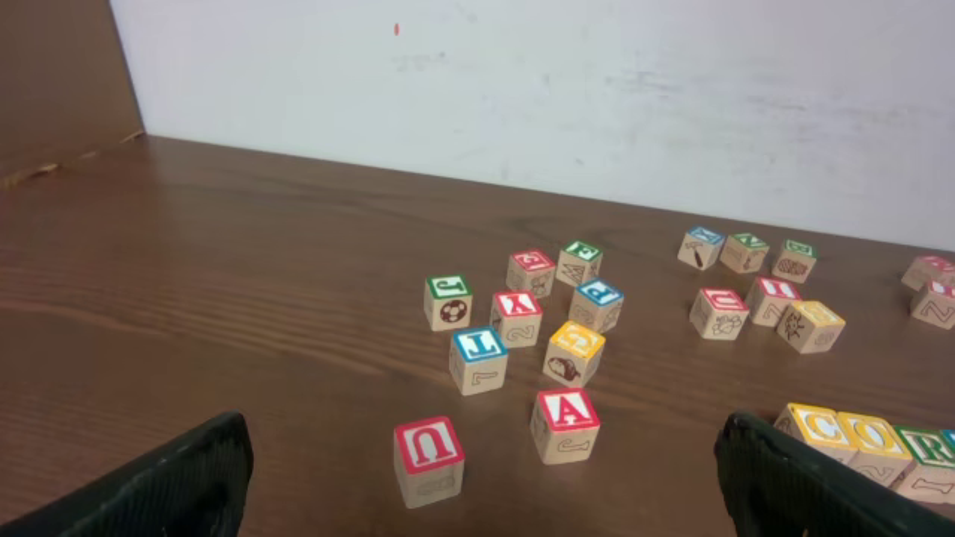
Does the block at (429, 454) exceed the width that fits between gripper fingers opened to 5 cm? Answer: no
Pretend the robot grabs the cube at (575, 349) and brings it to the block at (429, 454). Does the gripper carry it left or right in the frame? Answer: left
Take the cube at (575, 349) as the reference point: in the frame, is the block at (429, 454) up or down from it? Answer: down
